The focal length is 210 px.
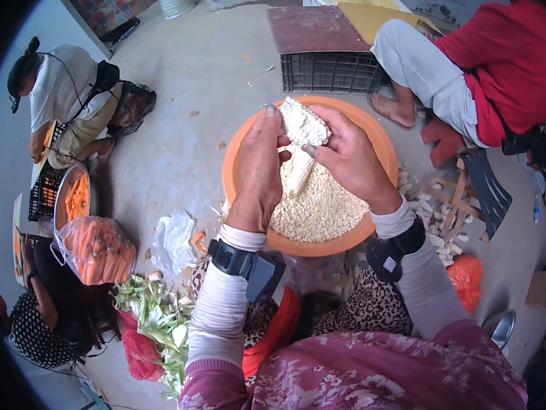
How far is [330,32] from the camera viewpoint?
0.57 metres

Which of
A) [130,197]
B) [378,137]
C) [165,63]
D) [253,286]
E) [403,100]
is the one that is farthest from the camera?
[165,63]

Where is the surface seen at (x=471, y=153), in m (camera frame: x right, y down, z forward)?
(0.609, -0.157, 0.415)

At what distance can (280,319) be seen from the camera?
382 mm

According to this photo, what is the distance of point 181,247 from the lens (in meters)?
0.78

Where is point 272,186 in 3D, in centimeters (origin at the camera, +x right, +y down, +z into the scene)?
(-0.1, -2.2, 24.4)

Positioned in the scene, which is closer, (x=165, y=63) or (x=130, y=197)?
(x=130, y=197)

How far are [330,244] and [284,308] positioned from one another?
26.0 centimetres

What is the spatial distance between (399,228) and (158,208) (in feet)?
2.90

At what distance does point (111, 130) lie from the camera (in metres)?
0.92

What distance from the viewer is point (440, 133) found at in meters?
0.59

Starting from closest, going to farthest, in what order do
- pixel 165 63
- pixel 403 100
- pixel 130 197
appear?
1. pixel 403 100
2. pixel 130 197
3. pixel 165 63

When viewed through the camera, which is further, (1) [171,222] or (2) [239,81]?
(2) [239,81]

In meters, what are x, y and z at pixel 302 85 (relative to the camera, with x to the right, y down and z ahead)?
(0.122, -0.530, 0.814)

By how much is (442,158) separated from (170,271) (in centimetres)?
123.6

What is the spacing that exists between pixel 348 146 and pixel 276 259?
0.15 m

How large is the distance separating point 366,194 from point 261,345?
0.31 metres

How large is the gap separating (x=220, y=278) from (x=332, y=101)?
614 mm

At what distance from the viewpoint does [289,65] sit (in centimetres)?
69.8

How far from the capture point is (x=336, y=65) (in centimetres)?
67.3

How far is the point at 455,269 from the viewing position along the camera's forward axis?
0.59 metres

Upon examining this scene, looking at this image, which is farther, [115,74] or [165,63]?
[165,63]

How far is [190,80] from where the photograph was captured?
0.93m
